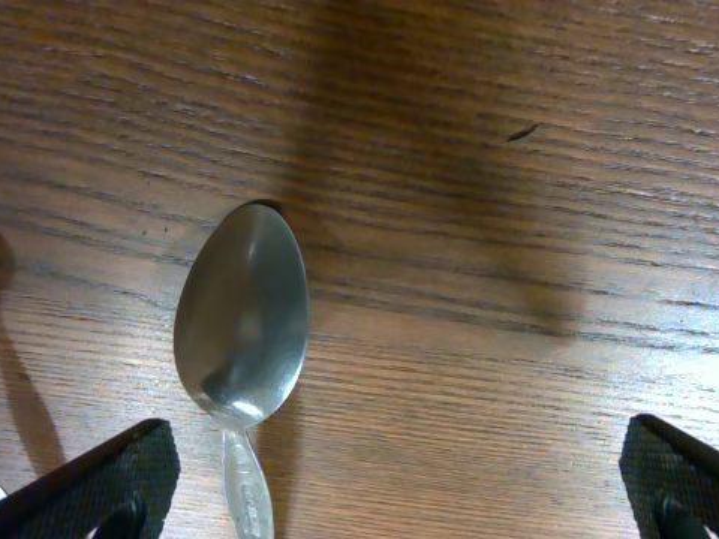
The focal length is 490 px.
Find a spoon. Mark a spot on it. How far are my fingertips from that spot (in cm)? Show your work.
Where the fingertips would meet: pixel (398, 442), depth ≈ 9.5 cm
Spoon: pixel (243, 301), depth ≈ 9.5 cm
Ahead = object depth - fingertip depth = 9.5 - 9.5 = 0.0 cm
Right of the fingertips ≈ -3.0 cm
Down from the fingertips ≈ -2.8 cm
Distance = sqrt(ahead^2 + right^2 + down^2) = sqrt(0.0^2 + (-3.0)^2 + (-2.8)^2) = 4.1 cm
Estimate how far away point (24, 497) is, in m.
0.064
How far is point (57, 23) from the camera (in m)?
0.081
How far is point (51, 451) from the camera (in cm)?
12.8
